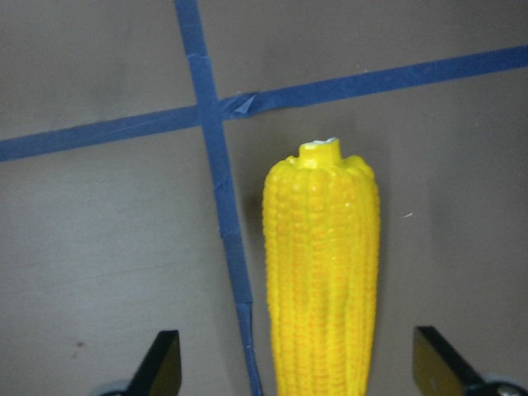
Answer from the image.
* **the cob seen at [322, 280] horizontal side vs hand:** right
